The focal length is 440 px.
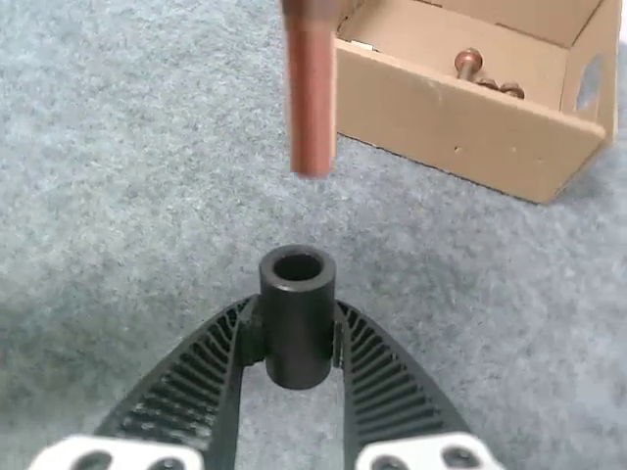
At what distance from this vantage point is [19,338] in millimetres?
221

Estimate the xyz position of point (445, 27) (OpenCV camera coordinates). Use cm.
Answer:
(10.5, -17.8, 38.2)

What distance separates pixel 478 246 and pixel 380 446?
21.8cm

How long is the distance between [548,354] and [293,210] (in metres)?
0.166

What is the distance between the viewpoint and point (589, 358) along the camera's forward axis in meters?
0.243

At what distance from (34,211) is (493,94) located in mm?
269

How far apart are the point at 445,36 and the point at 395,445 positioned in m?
0.374

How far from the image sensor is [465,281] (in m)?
0.261

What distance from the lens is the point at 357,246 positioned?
0.267 meters

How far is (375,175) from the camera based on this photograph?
0.295 metres

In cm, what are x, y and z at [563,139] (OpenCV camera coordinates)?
(13.3, -5.3, 24.6)

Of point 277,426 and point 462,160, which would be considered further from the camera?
point 462,160

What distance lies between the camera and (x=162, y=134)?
0.297 m

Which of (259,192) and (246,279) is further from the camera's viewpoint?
(259,192)

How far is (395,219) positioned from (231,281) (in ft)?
0.353

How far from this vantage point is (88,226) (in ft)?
0.840

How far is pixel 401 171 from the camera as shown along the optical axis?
0.299m

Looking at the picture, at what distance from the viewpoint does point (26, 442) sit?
0.652 ft

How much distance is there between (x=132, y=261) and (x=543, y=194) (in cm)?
25.2

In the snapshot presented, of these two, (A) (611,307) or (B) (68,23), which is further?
(B) (68,23)

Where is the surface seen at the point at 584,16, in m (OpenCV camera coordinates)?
(0.210, -0.176, 0.353)

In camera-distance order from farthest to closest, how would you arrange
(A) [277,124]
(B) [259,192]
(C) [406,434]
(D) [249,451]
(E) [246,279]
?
1. (A) [277,124]
2. (B) [259,192]
3. (E) [246,279]
4. (D) [249,451]
5. (C) [406,434]

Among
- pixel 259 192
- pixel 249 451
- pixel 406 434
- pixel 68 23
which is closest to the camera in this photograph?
pixel 406 434
